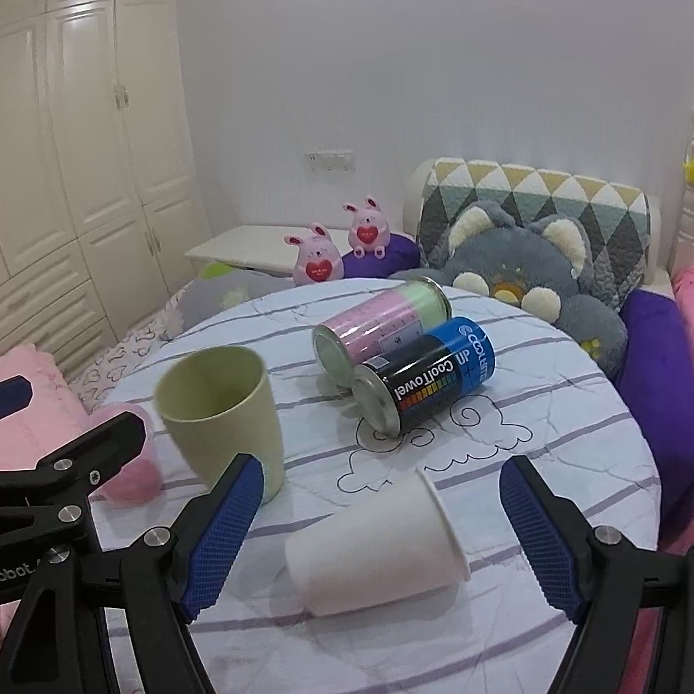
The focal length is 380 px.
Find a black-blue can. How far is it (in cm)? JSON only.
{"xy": [405, 386], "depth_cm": 27.5}
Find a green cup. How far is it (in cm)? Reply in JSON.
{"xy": [214, 400], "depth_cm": 26.1}
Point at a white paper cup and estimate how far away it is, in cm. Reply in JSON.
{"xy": [391, 547], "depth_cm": 16.9}
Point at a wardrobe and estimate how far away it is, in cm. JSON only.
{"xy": [105, 204], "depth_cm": 135.2}
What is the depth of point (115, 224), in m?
1.44
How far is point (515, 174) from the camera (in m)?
0.94
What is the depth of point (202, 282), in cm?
129.0
